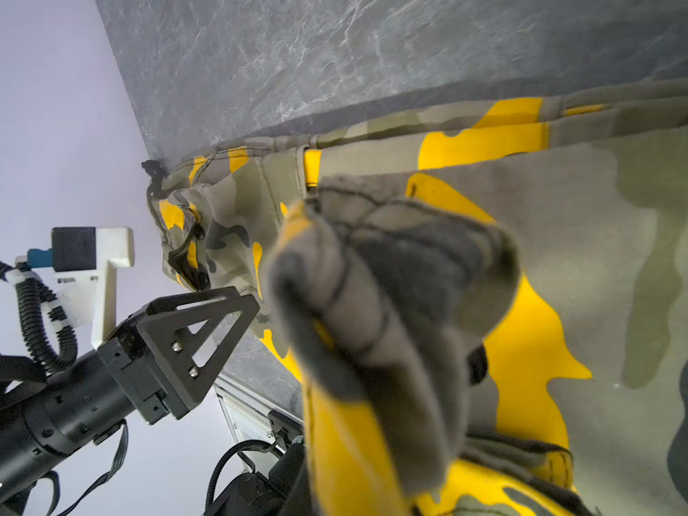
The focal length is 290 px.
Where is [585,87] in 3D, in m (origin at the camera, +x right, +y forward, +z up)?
(0.117, 0.136, 0.078)

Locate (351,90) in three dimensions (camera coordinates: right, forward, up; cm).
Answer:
(0.6, 21.3, 11.7)

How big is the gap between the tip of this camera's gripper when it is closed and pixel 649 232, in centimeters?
12.3

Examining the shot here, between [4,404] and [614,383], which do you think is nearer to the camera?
[614,383]

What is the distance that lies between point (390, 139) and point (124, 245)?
0.678 feet

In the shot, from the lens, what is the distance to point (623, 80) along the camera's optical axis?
5.04 inches

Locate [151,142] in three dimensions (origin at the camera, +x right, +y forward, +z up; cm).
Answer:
(-30.1, 45.5, 17.0)

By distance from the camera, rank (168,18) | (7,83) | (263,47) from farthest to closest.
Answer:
(7,83)
(168,18)
(263,47)

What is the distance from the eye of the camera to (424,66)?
0.581 feet

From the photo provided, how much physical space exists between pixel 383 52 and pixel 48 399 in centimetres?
31.2

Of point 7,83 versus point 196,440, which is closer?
point 7,83

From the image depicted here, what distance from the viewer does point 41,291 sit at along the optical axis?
0.208 meters

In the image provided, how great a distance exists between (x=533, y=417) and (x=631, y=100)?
0.148m

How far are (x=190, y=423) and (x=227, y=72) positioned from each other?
0.624 metres

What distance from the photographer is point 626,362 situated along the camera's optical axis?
118 mm

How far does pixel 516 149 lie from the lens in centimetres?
14.7

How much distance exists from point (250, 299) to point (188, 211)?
0.207 m

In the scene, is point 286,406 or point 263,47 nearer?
point 263,47

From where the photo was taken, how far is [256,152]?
0.965 ft

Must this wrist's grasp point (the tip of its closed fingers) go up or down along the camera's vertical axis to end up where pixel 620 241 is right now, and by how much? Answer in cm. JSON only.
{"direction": "up", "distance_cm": 5.3}

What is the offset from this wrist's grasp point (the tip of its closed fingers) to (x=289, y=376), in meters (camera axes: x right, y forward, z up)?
(-0.079, 0.332, -0.113)

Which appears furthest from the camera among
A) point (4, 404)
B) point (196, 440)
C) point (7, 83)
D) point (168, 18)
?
point (196, 440)

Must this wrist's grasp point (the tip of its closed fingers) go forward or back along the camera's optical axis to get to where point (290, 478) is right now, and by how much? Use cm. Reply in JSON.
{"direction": "back", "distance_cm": 2.2}

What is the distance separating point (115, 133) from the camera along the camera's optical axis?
47.6 cm

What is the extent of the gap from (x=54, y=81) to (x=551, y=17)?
1.992ft

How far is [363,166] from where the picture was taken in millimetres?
199

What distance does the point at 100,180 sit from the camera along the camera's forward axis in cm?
46.9
